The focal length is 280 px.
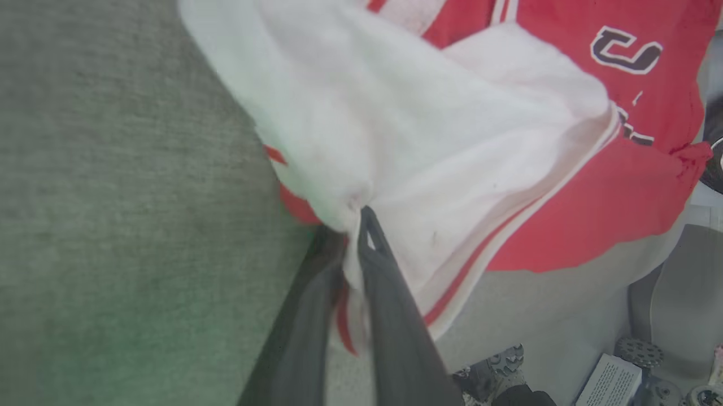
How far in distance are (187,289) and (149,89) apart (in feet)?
0.178

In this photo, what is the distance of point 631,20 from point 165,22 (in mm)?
218

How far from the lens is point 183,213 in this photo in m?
0.073

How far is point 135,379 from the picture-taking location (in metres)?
0.076

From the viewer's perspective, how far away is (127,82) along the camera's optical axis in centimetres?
5.9

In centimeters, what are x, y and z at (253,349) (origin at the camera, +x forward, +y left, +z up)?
(9.5, 3.7, -5.5)

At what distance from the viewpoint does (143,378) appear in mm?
77

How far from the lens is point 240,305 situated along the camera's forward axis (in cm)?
8.8

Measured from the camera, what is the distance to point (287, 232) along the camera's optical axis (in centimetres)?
8.9

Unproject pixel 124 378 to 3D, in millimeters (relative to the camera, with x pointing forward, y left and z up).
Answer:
(75, 67, -54)

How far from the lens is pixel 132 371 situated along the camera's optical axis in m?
0.075

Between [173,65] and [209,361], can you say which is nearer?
[173,65]

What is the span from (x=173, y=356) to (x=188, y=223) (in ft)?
0.141

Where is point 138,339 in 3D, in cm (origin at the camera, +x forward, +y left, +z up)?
(7.4, 6.2, -4.1)

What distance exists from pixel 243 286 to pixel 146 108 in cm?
5.7

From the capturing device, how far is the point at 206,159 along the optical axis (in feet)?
0.238

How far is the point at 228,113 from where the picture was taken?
0.236ft

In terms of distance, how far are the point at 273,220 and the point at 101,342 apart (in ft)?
0.179

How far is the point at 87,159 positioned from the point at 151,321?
0.152ft

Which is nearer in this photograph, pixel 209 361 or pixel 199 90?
pixel 199 90
